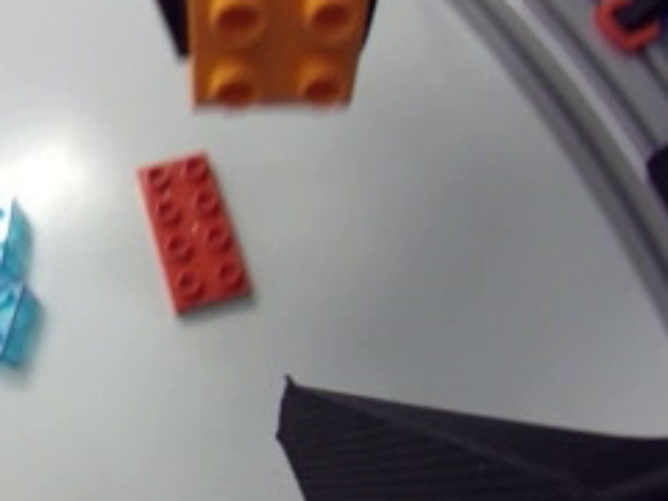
[request] Give the depth of the spot at (171, 360) relative to the camera. Report lengths in m. A rough figure will do.
[reply] 0.24 m.
[request] Please report the distance between the lens and the spot at (516, 368). Report lengths in m. A rough figure will do.
[reply] 0.27 m.
[request] Which is farther away in this picture, the spot at (507, 29) or the spot at (535, 399)?
[reply] The spot at (507, 29).
